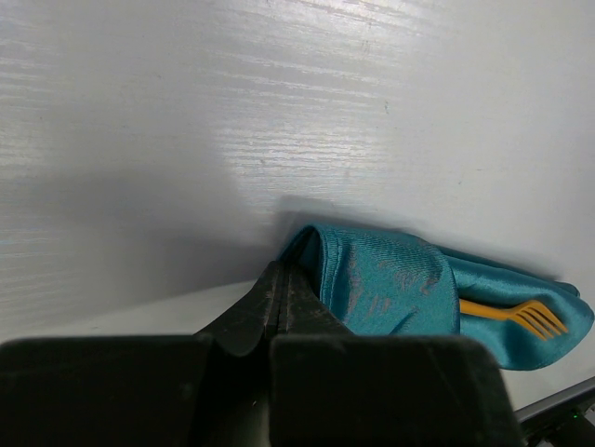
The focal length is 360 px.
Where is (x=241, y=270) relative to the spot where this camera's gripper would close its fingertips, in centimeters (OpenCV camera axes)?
(-1.7, 0.0, -0.6)

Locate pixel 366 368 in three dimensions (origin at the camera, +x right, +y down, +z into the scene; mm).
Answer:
(6, 12, 32)

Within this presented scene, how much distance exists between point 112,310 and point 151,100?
0.076 meters

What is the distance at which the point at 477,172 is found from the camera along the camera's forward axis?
17.0 centimetres

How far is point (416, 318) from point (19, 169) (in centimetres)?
15.9

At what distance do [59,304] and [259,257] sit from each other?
7.0 cm

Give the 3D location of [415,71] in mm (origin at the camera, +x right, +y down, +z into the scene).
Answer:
(40, -55, 126)

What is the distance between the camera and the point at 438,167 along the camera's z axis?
15.7cm

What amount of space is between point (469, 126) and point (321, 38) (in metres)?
0.080

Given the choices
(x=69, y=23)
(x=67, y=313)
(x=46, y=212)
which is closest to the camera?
(x=69, y=23)

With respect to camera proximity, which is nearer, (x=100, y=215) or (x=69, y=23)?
(x=69, y=23)

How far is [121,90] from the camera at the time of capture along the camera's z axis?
9.3 centimetres

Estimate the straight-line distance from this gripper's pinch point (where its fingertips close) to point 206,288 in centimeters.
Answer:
3.2

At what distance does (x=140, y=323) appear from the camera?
13.7 centimetres

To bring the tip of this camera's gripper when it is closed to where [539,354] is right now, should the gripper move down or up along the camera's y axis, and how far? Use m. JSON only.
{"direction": "down", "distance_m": 0.069}

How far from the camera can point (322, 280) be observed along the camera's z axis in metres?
0.137

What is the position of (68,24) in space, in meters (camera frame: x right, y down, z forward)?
(-0.053, -0.046, 0.082)

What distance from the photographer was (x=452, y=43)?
12.6 centimetres

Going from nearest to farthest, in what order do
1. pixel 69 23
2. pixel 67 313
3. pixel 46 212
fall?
1. pixel 69 23
2. pixel 46 212
3. pixel 67 313

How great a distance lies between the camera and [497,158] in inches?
6.69

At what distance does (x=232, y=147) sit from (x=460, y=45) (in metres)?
0.088

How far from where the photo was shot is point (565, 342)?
241 mm

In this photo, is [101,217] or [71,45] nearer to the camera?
[71,45]

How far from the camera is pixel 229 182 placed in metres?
0.120

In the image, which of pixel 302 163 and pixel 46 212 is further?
pixel 302 163

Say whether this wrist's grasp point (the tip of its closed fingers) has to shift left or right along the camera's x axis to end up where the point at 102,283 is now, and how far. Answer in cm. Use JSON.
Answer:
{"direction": "left", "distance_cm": 6.1}

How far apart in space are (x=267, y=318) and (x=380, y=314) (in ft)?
0.281
